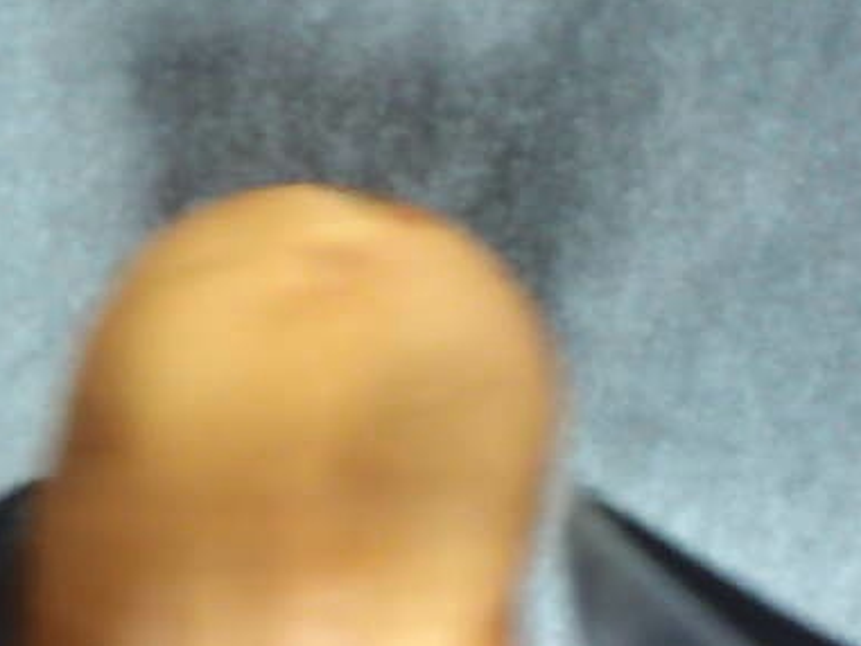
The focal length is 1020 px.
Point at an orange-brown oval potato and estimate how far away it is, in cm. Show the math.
Position in the image: (285, 511)
Edges: (44, 490), (513, 588)
Apparent span = √((513 - 44)² + (588 - 490)²) = 479 px
Real span ≈ 5.0 cm
Distance = focal length × real span / apparent span = 1020 × 5.0 / 479 = 10.6 cm
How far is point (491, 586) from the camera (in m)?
0.104
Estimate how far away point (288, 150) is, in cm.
14.2
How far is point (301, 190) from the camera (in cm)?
11.3
